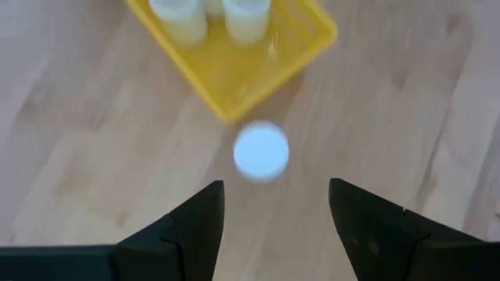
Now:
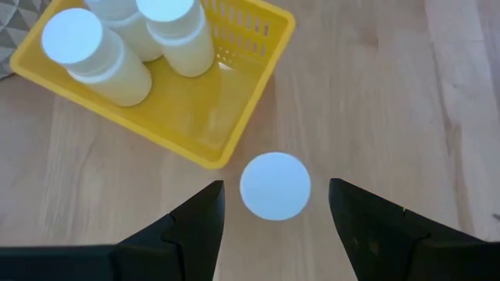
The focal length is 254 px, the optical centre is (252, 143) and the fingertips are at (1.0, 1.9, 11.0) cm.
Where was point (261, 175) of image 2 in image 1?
[254, 143]
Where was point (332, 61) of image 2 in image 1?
[357, 82]
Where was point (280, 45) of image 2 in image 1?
[317, 49]
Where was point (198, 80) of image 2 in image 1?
[244, 48]
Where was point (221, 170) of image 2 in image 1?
[228, 127]
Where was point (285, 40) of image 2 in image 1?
[322, 47]
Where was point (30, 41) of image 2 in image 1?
out of view
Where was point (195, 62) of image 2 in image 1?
[247, 33]
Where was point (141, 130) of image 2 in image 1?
[181, 65]
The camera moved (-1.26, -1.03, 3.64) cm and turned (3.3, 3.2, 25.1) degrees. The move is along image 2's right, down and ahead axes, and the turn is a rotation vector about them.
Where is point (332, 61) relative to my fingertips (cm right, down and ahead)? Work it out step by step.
In image 1: (357, 82)
Lens distortion: small
Without the rotation = (357, 82) rotated by (-3.3, -3.2, -25.1) degrees = (308, 64)
Shift in x = 308 - 332 = -24 px
Pixels from centre = 308 - 252 = 56 px
Depth = (focal length * move right - pixels from centre * move ahead) / shift = (254 * (-1.26) - 56 * 3.64) / (-24) = (-320.04 - 203.84) / (-24) = -523.88 / (-24) = 21.8 cm
Right of the camera = (x - centre x) * depth / focal length = (332 - 252) * 21.8 / 254 = 6.9 cm
Down from the camera = (y - centre y) * depth / focal length = (61 - 143) * 21.8 / 254 = -7.0 cm
From the fingertips = (right, down, depth) - fingertips = (6.9, -7.0, 21.8) - (1.0, 1.9, 11.0) = (5.9, -8.9, 10.8) cm
If I closed now, would that point be between the fingertips? no
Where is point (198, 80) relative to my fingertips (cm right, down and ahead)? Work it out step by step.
In image 1: (244, 48)
Lens distortion: small
Without the rotation = (244, 48) rotated by (-3.3, -3.2, -25.1) degrees = (194, 78)
Shift in x = 194 - 198 = -4 px, too small to triangulate
Depth by eye: about 21.6 cm
Right of the camera = (x - centre x) * depth / focal length = (198 - 252) * 21.6 / 254 = -4.6 cm
Down from the camera = (y - centre y) * depth / focal length = (80 - 143) * 21.6 / 254 = -5.4 cm
From the fingertips = (right, down, depth) - fingertips = (-4.6, -5.4, 21.6) - (1.0, 1.9, 11.0) = (-5.6, -7.3, 10.6) cm
If I closed now, would that point be between the fingertips? no
